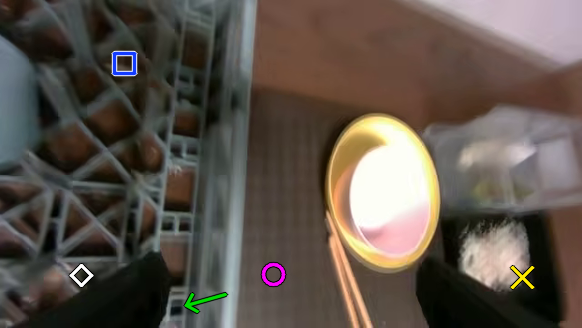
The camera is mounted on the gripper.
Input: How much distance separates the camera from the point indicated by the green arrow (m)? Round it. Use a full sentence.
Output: The distance between the lens and the point indicated by the green arrow is 0.24 metres.
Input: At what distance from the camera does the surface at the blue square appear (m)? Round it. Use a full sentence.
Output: Relative to the camera, the surface at the blue square sits at a depth of 0.26 metres.
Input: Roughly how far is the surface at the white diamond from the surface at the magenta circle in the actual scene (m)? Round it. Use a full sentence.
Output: The actual distance between the surface at the white diamond and the surface at the magenta circle is close to 0.16 metres.
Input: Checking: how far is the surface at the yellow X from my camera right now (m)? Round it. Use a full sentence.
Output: The surface at the yellow X is at a depth of 0.51 metres.
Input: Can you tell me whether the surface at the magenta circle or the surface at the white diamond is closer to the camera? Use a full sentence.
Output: The surface at the magenta circle and the surface at the white diamond differ in depth, and the closer of them is the surface at the white diamond.
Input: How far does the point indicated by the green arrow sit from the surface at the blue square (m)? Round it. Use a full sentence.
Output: Measured in 3D, the distance from the surface at the blue square to the point indicated by the green arrow is 0.21 metres.
